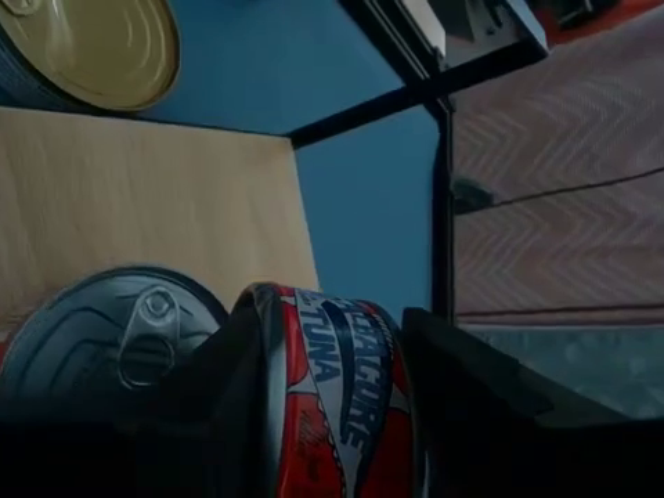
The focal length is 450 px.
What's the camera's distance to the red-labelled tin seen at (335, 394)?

8.5 cm

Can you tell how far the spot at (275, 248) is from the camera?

23.6 cm

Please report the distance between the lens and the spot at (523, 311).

169.7 cm

